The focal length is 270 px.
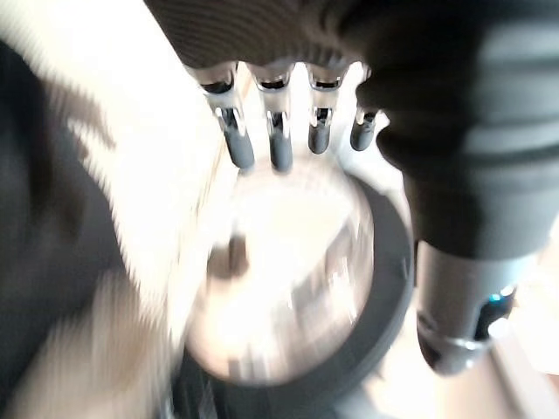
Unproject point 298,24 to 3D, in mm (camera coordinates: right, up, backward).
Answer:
(3, 48, -65)

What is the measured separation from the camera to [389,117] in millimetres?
63

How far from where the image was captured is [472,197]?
59 mm

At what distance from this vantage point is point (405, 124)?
0.059 m

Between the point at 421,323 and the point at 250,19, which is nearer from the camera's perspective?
the point at 250,19

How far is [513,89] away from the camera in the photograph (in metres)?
0.046

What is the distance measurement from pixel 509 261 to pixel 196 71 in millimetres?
109

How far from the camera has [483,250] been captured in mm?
63

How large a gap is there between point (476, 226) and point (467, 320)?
30 mm

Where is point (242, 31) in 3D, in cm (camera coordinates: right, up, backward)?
(-1.1, 5.0, -7.0)

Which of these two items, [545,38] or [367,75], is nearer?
[545,38]

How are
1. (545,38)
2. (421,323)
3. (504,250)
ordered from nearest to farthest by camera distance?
(545,38) → (504,250) → (421,323)

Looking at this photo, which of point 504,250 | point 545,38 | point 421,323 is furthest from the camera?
point 421,323

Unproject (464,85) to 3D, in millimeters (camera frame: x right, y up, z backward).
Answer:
(31, 24, -48)

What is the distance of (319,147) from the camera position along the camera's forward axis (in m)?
0.173

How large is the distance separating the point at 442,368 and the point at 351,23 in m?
0.105

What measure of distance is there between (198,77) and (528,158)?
0.329 feet

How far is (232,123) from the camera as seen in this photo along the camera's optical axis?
5.57 inches

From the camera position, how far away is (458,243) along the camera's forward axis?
0.065 m

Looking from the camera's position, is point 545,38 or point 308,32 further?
point 308,32

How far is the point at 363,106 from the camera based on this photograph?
0.234 ft

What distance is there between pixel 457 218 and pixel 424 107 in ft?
0.087
